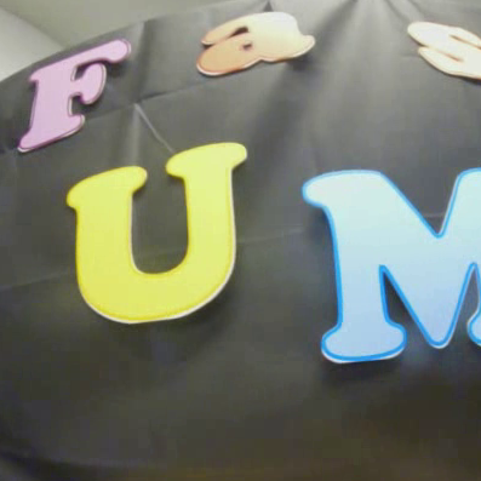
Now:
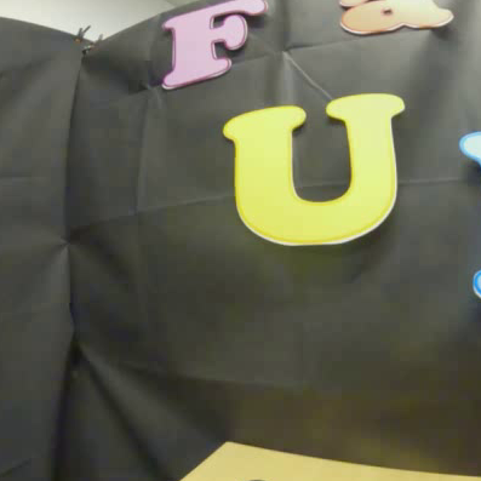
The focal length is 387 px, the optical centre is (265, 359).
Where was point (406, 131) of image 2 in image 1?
[251, 181]
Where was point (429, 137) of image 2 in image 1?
[275, 185]
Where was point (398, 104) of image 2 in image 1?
[239, 153]
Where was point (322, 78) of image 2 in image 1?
[169, 130]
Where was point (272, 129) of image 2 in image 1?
[112, 193]
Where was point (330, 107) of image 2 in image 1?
[170, 163]
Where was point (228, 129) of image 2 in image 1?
[71, 196]
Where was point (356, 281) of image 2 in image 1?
[201, 353]
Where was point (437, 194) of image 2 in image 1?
[281, 249]
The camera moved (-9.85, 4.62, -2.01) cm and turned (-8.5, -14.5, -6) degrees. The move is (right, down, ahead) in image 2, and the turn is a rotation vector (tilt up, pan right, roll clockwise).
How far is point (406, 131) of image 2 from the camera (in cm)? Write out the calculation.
Same point in image 1: (251, 181)
Lens distortion: too large to triangulate
Depth ≈ 54.6 cm
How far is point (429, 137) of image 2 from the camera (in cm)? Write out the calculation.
Same point in image 1: (275, 185)
Lens distortion: too large to triangulate
Depth ≈ 53.2 cm
